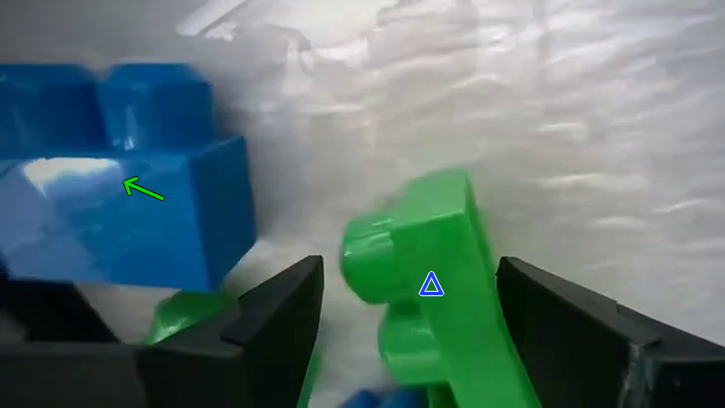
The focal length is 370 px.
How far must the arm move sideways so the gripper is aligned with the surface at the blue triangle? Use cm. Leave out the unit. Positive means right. +0.5
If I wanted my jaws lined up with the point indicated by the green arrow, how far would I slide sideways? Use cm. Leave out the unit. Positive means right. -6.6
